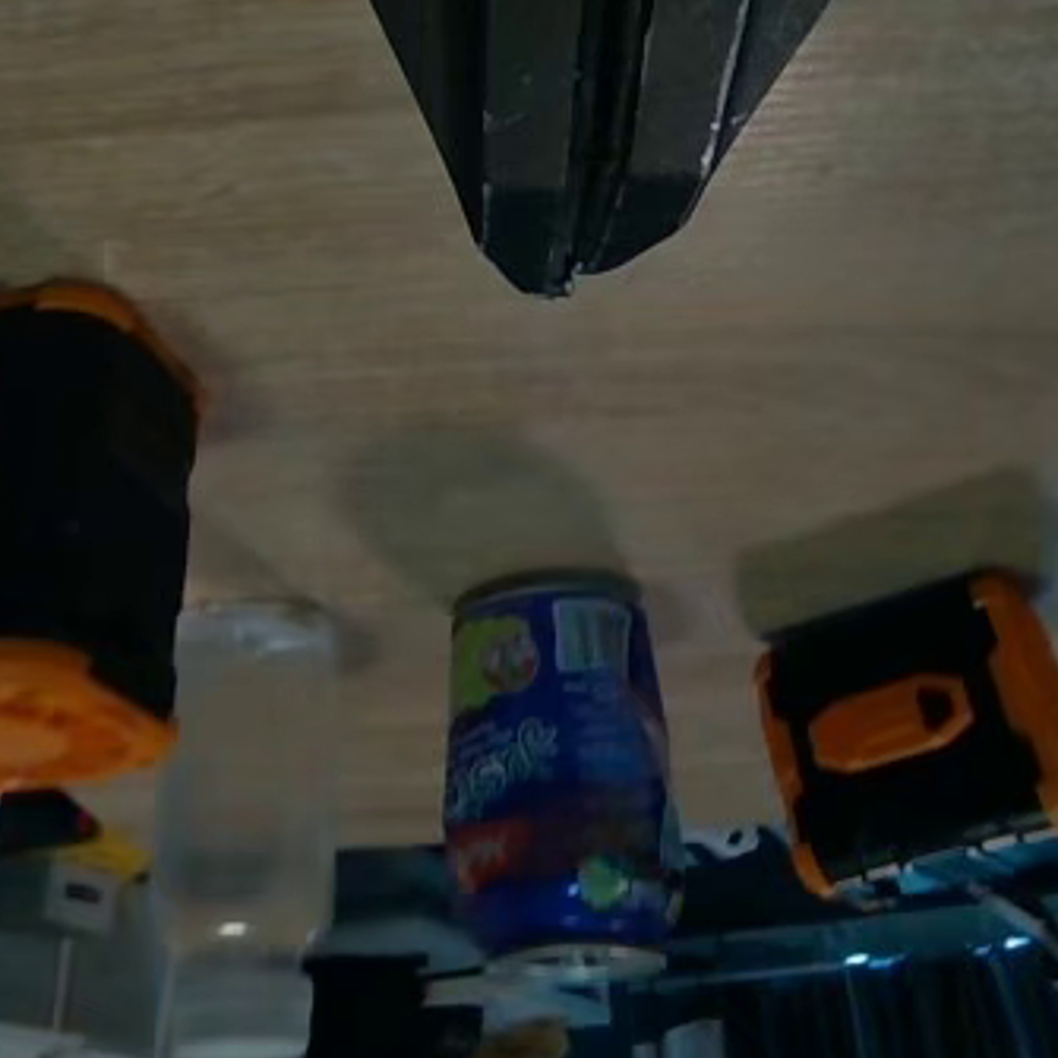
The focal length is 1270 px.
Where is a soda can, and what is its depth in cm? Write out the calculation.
Pixel: (560, 813)
Edge pixels: (563, 576), (563, 977)
Size in pixels = 977 - 576 = 401 px
Actual size ≈ 10.5 cm
Distance from the camera = focal length * actual size / size in pixels = 1270 * 10.5 / 401 = 33.3 cm
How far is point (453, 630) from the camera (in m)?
0.377
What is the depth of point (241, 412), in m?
0.290
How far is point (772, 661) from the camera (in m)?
0.402
